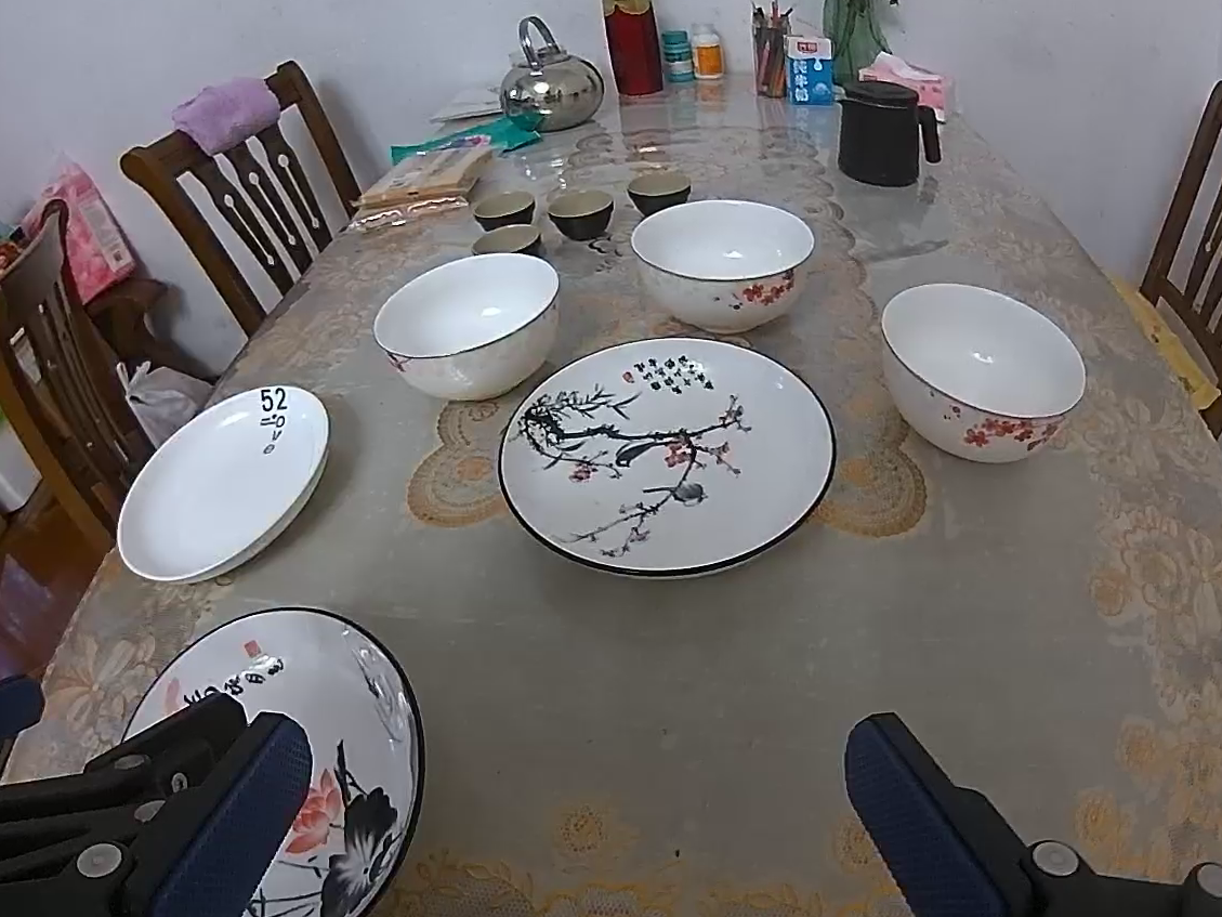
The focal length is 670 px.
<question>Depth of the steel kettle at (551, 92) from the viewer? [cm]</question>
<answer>Roughly 77.7 cm.</answer>
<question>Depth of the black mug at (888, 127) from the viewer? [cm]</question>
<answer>Roughly 53.9 cm.</answer>
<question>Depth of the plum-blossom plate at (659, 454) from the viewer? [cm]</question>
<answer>Roughly 37.0 cm.</answer>
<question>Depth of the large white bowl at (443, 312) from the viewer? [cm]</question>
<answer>Roughly 45.6 cm.</answer>
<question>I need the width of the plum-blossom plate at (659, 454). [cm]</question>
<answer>About 17.8 cm.</answer>
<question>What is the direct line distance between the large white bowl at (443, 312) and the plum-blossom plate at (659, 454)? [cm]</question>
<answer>Close to 20.2 cm.</answer>
